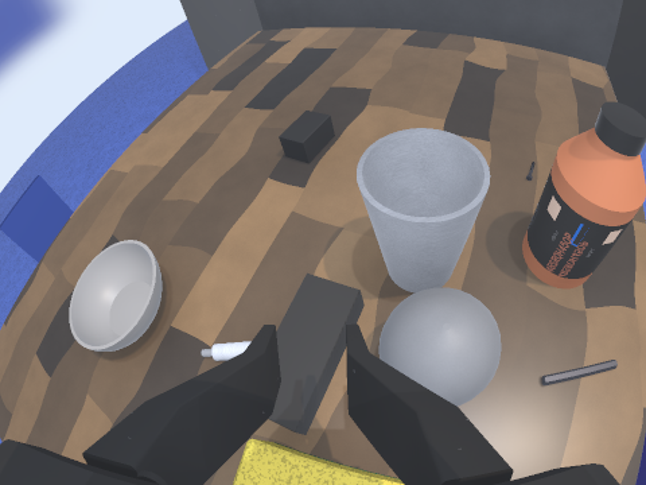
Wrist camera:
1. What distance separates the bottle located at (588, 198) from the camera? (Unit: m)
Roughly 0.14 metres.
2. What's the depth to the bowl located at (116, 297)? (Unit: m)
Roughly 0.28 metres.
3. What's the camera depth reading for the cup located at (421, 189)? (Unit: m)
Roughly 0.22 metres.
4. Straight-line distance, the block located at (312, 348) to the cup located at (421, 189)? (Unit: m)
Roughly 0.12 metres.
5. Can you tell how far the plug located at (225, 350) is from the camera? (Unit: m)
Roughly 0.22 metres.
